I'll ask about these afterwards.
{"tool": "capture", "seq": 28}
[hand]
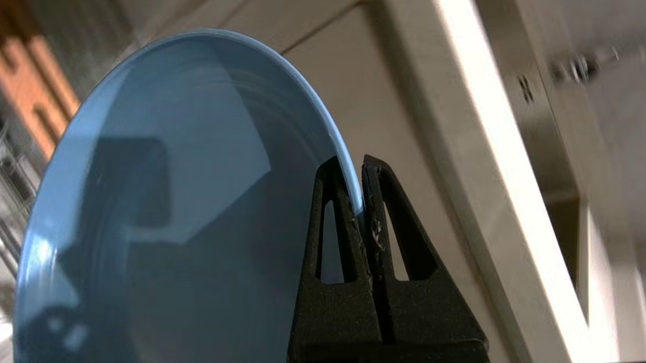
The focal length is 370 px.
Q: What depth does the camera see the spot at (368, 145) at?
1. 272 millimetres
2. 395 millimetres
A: 2
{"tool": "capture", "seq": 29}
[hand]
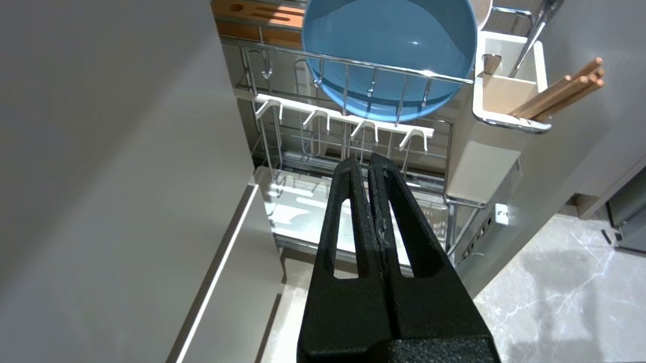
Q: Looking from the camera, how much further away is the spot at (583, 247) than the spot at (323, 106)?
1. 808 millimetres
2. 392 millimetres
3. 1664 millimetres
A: 2
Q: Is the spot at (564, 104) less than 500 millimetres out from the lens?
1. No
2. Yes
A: 2
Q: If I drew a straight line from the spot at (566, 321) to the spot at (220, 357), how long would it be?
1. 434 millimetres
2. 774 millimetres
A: 2
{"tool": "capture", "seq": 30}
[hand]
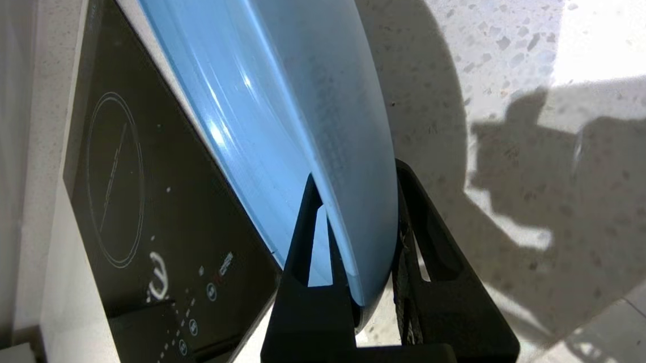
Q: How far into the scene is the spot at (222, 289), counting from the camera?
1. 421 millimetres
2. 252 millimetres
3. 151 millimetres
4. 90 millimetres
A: 2
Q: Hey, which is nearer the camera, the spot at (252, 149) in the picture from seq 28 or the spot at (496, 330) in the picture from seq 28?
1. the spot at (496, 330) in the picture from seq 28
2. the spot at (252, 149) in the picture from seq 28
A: 2
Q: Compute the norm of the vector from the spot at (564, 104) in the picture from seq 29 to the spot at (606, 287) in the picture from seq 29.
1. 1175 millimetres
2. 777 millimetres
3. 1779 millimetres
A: 2
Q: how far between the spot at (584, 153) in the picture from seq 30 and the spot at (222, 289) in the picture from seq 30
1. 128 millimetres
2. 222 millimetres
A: 2
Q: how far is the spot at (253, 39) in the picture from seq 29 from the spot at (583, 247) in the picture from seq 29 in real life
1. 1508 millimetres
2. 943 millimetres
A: 2
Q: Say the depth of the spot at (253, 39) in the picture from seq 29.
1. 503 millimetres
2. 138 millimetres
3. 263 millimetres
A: 1
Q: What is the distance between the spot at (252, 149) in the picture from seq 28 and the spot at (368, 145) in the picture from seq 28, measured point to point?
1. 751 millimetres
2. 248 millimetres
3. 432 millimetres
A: 2
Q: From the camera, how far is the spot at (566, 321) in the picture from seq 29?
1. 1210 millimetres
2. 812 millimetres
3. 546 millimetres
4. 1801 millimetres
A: 2
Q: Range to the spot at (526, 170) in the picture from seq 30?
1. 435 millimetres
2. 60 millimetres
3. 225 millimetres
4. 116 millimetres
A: 4
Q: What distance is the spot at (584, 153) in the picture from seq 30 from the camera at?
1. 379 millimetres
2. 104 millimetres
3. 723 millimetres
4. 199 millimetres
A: 2
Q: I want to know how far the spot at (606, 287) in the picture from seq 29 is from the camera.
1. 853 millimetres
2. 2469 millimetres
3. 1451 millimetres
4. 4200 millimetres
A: 1
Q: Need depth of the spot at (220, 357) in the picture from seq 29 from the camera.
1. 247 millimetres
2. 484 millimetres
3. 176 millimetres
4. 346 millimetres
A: 2
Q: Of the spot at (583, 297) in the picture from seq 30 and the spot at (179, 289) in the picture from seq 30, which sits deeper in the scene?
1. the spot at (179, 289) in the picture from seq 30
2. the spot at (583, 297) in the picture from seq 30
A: 1
